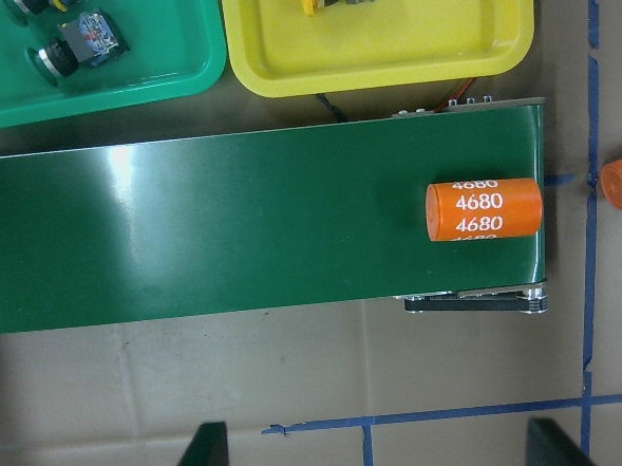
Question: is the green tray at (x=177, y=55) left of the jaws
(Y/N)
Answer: Y.

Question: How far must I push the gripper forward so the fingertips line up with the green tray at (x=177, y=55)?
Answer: The forward distance from the fingertips along the gripper's axis to the green tray at (x=177, y=55) is 0.306 m.

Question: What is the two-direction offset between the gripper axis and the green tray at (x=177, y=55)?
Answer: The sideways and vertical offset from the gripper's axis to the green tray at (x=177, y=55) is 0.159 m to the left and 0.212 m up.

